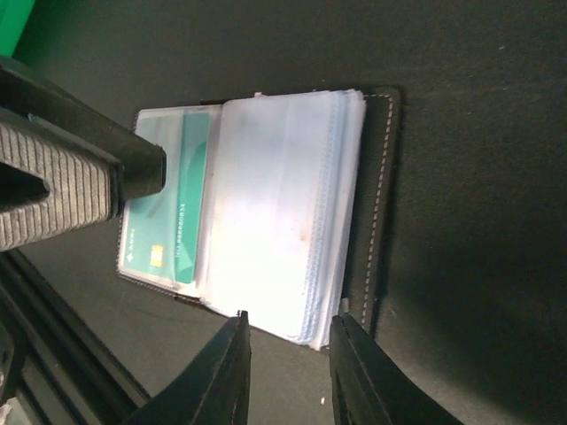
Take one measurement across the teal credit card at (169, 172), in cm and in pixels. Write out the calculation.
Real size ≈ 9.3 cm
Opposite edges: (154, 282), (178, 108)
Size in pixels = √((178 − 154)² + (282 − 108)²) = 176 px
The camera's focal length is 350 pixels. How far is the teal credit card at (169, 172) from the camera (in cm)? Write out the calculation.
Depth = focal length × real size ÷ size in pixels = 350 × 9.3 ÷ 176 = 18.5 cm
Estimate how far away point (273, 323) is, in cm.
14.1
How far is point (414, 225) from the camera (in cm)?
12.3
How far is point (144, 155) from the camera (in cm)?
11.9
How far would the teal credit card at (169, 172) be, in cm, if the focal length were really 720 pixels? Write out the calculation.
Depth = focal length × real size ÷ size in pixels = 720 × 9.3 ÷ 176 = 38.0 cm
